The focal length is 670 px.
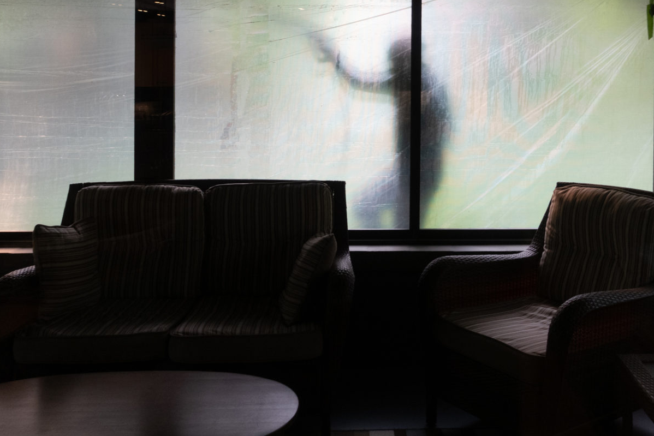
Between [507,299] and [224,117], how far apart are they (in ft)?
5.27

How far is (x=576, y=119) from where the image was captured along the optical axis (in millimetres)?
3287

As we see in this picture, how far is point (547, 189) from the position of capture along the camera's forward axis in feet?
11.0

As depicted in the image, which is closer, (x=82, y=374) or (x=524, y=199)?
(x=82, y=374)

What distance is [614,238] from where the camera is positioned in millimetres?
2597

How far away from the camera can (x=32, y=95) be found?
3.26 m

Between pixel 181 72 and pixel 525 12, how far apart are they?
5.64ft

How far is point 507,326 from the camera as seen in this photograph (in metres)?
2.44

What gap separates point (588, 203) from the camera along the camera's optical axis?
274 cm

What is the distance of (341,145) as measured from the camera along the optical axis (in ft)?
11.0

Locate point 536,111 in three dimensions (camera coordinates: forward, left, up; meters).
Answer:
(3.30, -1.04, 0.53)

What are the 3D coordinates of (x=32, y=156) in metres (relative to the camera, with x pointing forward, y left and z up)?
(3.28, 1.45, 0.30)

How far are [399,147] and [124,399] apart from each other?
6.26 feet

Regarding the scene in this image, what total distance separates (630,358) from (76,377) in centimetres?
173

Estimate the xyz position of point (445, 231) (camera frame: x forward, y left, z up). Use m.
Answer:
(3.38, -0.60, -0.07)

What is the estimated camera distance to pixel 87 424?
1.78 meters

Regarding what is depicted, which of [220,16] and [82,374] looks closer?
[82,374]

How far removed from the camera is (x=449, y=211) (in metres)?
3.38

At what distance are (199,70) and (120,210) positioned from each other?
828 millimetres

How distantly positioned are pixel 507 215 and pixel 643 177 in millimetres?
679
